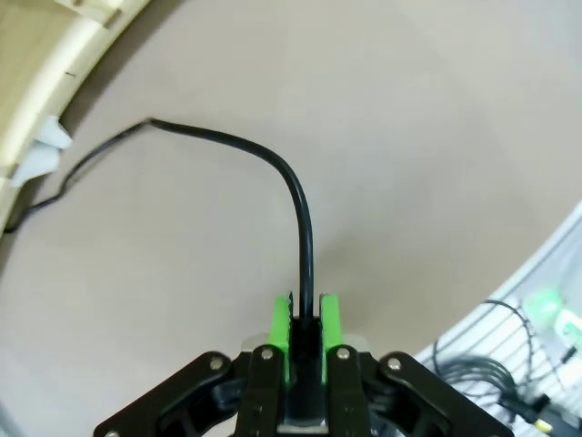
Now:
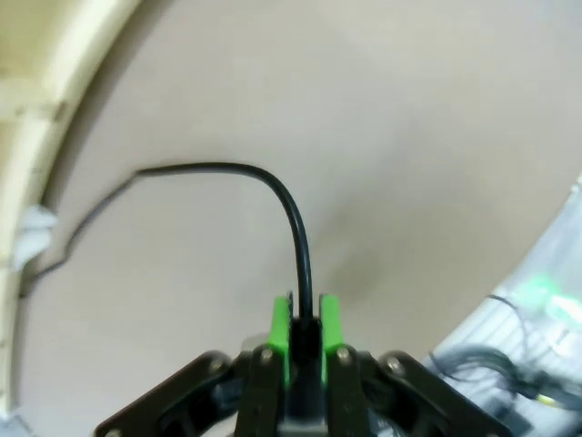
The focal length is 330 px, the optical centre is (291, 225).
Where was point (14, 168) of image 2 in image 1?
[47, 69]
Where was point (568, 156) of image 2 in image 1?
out of view
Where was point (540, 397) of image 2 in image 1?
[539, 423]
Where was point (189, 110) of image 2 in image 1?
[242, 45]
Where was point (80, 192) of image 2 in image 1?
[105, 115]
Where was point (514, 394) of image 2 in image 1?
[513, 416]
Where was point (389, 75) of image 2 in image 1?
[438, 44]
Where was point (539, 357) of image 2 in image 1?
[542, 378]
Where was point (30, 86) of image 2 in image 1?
out of view
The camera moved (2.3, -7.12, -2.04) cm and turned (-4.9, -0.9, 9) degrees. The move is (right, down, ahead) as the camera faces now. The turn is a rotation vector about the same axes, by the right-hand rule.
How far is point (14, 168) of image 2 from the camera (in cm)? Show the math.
In image 1: (47, 69)
Lens distortion: too large to triangulate
Depth ≈ 23.1 cm
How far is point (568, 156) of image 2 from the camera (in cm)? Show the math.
In image 1: out of view, so can't triangulate
Depth ≈ 21.7 cm
